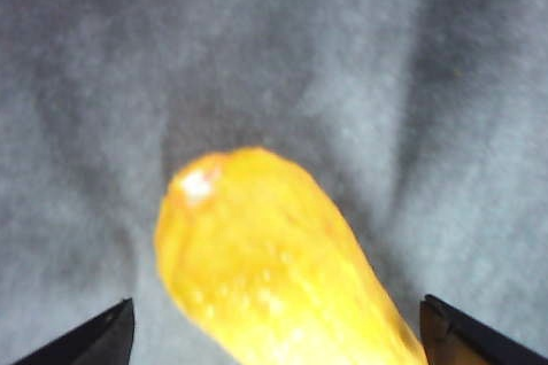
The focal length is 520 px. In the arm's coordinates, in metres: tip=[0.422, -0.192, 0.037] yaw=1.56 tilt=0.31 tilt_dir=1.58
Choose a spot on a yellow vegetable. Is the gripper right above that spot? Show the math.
Yellow vegetable: at (293, 359)
Spot straight below the gripper: (278, 314)
Gap right in the picture ≈ -0.001 m
Gap up in the picture ≈ -0.002 m
Picture right, in the arm's axes = (cos(yaw), sin(yaw)) = (cos(1.56), sin(1.56)) = (0.011, 1.000)
Picture up, in the arm's axes = (-sin(yaw), cos(yaw)) = (-1.000, 0.011)
Move = gap right * picture right + gap up * picture up = -0.001 * (0.011, 1.000) + (-0.002) * (-1.000, 0.011) = (0.002, -0.001) m
New position = tip + move = (0.422, -0.192) + (0.002, -0.001) = (0.424, -0.193) m
Distance to move = sqrt(0.002^2 + (-0.001)^2) = 0.002 m
Lined up (within 0.02 m)? 0.002 < 0.02, so yes
